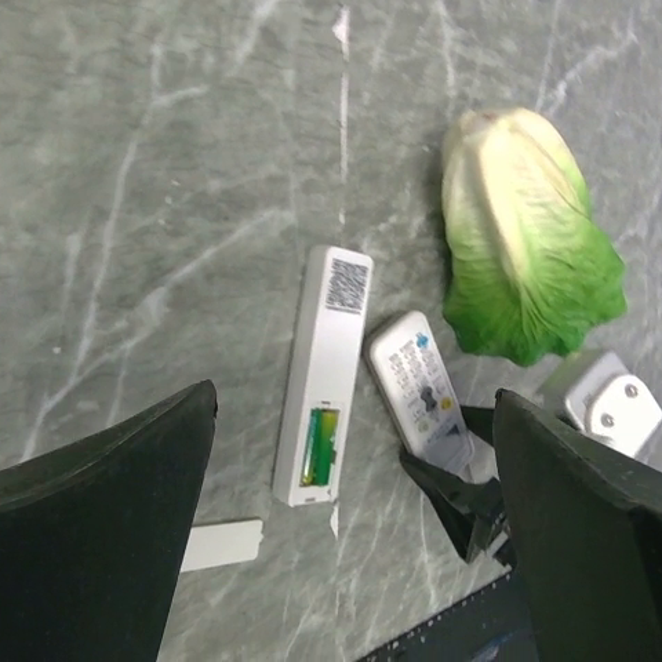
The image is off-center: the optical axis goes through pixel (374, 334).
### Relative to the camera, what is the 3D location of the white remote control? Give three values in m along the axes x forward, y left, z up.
[0.347, -0.020, -0.015]

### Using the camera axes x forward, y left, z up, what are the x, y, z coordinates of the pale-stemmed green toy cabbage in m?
[0.342, -0.103, 0.033]

